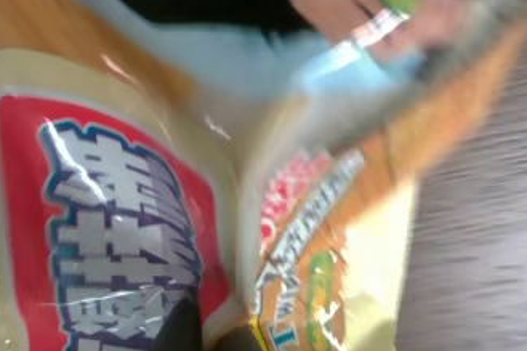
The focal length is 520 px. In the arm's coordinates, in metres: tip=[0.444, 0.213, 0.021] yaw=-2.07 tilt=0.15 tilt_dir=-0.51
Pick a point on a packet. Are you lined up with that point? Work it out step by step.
Packet: at (119, 178)
Going straight down, the gripper lands at: (204, 273)
Gap right in the image ~ -0.018 m
Gap up in the image ~ 0.021 m
Image right, in the arm's axes = (cos(yaw), sin(yaw)) = (cos(-2.07), sin(-2.07)) = (-0.479, -0.878)
Image up, in the arm's axes = (-sin(yaw), cos(yaw)) = (0.878, -0.479)
Move = gap right * image right + gap up * image up = -0.018 * (-0.479, -0.878) + 0.021 * (0.878, -0.479) = (0.027, 0.006) m
Goal = tip + move = (0.444, 0.213) + (0.027, 0.006) = (0.471, 0.219) m
Distance to move = sqrt(0.027**2 + 0.006**2) = 0.028 m
Lined up (within 0.02 m)? 0.028 >= 0.02, so no
